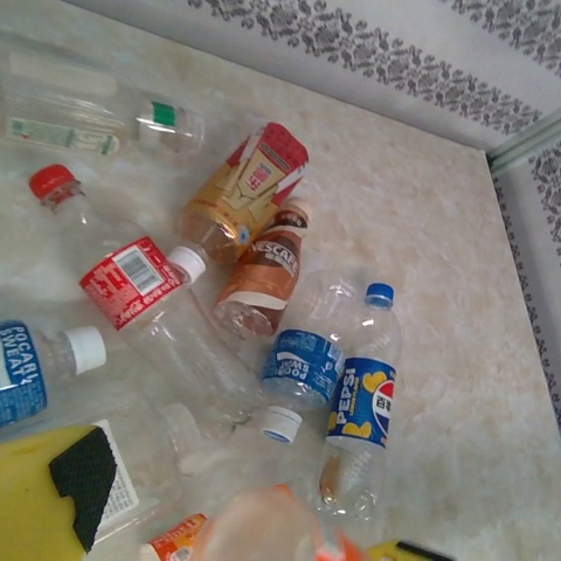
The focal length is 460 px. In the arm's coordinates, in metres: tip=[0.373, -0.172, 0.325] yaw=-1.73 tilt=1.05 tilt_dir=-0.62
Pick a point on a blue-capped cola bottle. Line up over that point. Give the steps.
Blue-capped cola bottle: at (362, 404)
Spot straight below the gripper: (64, 480)
Gap right in the image ≈ 0.220 m
Gap up in the image ≈ 0.070 m
Image right, in the arm's axes = (cos(yaw), sin(yaw)) = (cos(-1.73), sin(-1.73)) = (-0.159, -0.987)
Image up, in the arm's axes = (-sin(yaw), cos(yaw)) = (0.987, -0.159)
Move = gap right × image right + gap up × image up = 0.220 × (-0.159, -0.987) + 0.070 × (0.987, -0.159) = (0.034, -0.228) m
Goal = tip + move = (0.373, -0.172) + (0.034, -0.228) = (0.407, -0.400) m
Distance to move = √(0.034² + (-0.228)²) = 0.231 m
Lined up already (within 0.02 m)? 0.231 ≥ 0.02, so no
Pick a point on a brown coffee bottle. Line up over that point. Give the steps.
Brown coffee bottle: at (265, 276)
Spot straight below the gripper: (64, 480)
Gap right in the image ≈ 0.109 m
Gap up in the image ≈ 0.164 m
Image right, in the arm's axes = (cos(yaw), sin(yaw)) = (cos(-1.73), sin(-1.73)) = (-0.159, -0.987)
Image up, in the arm's axes = (-sin(yaw), cos(yaw)) = (0.987, -0.159)
Move = gap right × image right + gap up × image up = 0.109 × (-0.159, -0.987) + 0.164 × (0.987, -0.159) = (0.145, -0.134) m
Goal = tip + move = (0.373, -0.172) + (0.145, -0.134) = (0.518, -0.306) m
Distance to move = √(0.145² + (-0.134)²) = 0.197 m
Lined up already (within 0.02 m)? 0.197 ≥ 0.02, so no
